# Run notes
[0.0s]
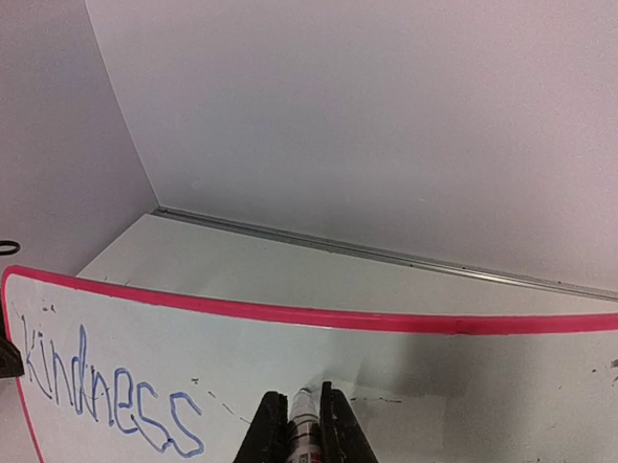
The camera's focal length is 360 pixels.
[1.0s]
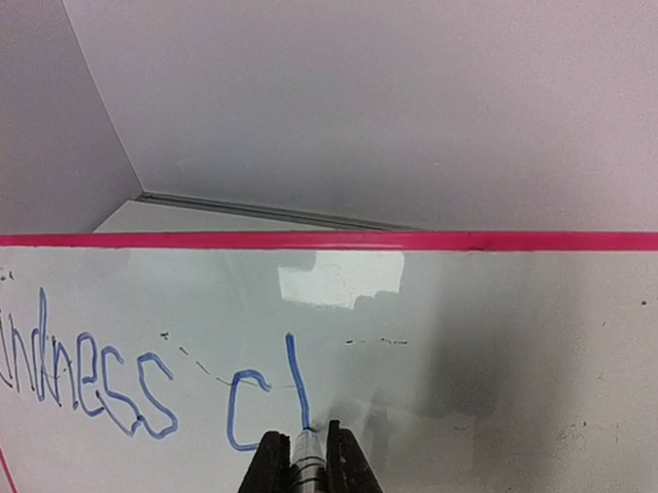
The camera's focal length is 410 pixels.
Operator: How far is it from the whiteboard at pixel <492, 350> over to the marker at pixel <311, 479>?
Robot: ~0.083 meters
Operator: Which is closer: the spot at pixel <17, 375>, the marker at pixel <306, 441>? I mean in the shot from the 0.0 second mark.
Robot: the marker at pixel <306, 441>
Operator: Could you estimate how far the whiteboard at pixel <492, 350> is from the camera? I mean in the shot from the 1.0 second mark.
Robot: ~0.128 meters
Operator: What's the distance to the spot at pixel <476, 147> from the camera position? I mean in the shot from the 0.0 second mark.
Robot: ~0.405 meters
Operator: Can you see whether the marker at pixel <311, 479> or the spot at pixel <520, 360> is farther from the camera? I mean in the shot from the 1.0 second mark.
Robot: the spot at pixel <520, 360>
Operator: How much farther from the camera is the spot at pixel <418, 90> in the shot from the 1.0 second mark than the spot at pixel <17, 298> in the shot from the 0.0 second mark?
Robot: 0.234 meters
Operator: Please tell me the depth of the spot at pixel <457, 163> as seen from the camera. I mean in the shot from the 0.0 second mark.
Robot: ~0.431 meters
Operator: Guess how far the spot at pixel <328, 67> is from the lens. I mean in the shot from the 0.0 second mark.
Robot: ~0.434 meters
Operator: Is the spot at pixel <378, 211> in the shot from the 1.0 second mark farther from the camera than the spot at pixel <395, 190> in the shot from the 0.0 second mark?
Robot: yes
